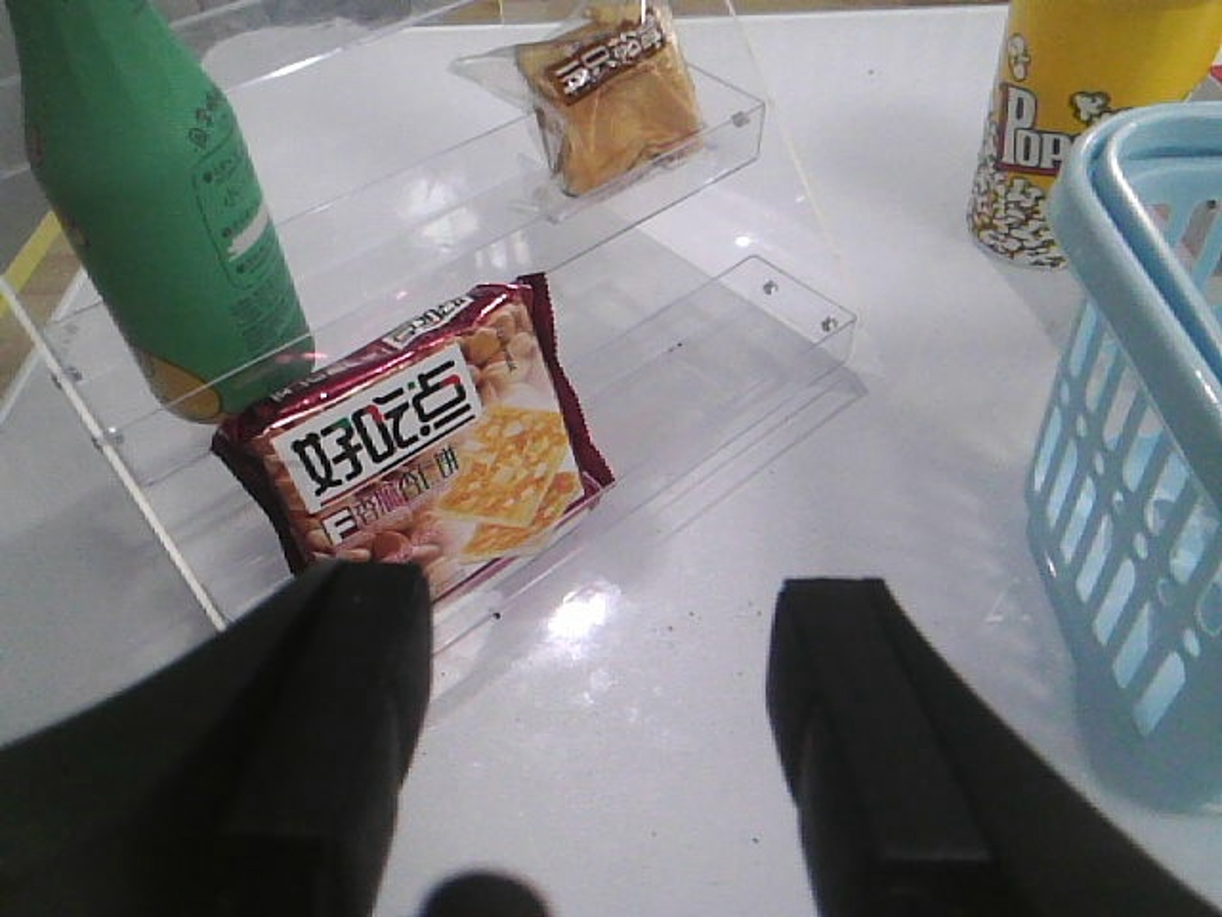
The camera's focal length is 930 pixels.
Taking x as the pixel column, increasing rightward, which object would argmin over x return: the yellow popcorn cup or the maroon cracker packet at (440, 449)?
the maroon cracker packet
If objects were handed over in order from the top of the image to the bottom, which of the yellow popcorn cup or the maroon cracker packet at (440, 449) would be handed over first?
the yellow popcorn cup
A robot computes the horizontal offset from the yellow popcorn cup to the green bottle at (138, 153) in image pixels, with x increasing rightward. Is that offset positive or negative?
negative
Which side edge of the image is the maroon cracker packet at (440, 449) not nearer to than the green bottle at (138, 153), right or left?
left
Would the camera flash's light be weaker by the time it reached the green bottle at (138, 153) than at the yellow popcorn cup?
no
